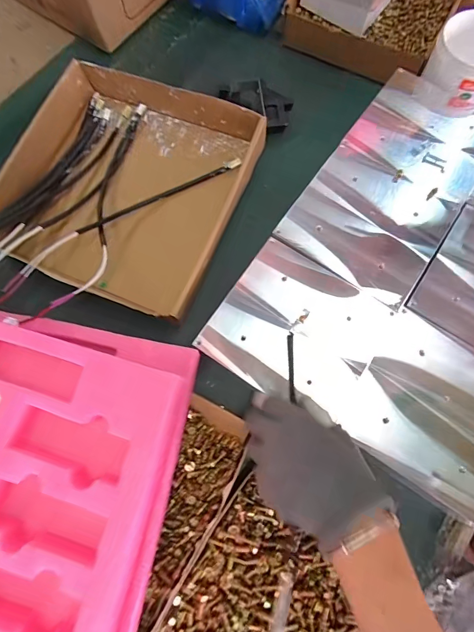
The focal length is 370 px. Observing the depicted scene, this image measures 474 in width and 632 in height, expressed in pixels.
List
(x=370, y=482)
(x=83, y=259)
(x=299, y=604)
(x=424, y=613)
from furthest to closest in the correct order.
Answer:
1. (x=83, y=259)
2. (x=299, y=604)
3. (x=370, y=482)
4. (x=424, y=613)

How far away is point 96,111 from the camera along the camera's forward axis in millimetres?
500

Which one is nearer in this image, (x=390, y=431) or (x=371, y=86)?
(x=390, y=431)

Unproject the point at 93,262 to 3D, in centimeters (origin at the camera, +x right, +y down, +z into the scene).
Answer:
(-17.5, -6.5, 44.9)

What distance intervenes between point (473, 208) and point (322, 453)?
329 mm

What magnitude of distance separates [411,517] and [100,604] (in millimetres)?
309

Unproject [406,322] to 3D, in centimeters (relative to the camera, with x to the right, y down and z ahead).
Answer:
(17.6, 0.7, 38.2)

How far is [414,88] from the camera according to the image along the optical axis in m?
0.479

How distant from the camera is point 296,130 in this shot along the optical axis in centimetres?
50.9

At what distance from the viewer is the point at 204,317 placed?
17.75 inches

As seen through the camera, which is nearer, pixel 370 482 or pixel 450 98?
pixel 370 482

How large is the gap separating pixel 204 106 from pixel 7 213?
0.899 feet

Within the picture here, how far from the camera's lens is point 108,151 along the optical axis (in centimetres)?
48.2

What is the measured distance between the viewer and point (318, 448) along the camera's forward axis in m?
0.301

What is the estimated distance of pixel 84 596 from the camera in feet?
0.834

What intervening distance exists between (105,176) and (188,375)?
0.290m

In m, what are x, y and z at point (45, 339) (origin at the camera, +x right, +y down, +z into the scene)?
(-0.153, 0.019, 0.297)

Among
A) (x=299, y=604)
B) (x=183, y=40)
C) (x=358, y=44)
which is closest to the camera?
(x=299, y=604)

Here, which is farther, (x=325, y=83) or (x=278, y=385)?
(x=325, y=83)

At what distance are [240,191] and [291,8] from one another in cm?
30.5

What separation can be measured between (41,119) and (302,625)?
63.0 cm

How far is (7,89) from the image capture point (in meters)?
0.559

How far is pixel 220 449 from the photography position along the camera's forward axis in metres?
0.383
